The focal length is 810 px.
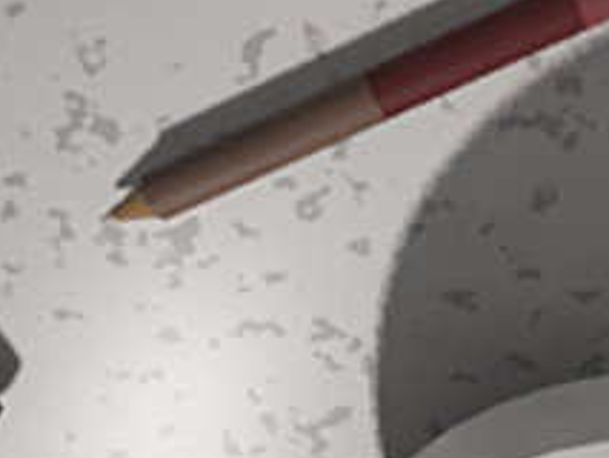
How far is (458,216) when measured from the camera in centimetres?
13.0

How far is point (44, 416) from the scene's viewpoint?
162 millimetres

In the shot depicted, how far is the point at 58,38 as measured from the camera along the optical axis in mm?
123

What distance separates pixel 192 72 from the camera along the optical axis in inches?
4.85
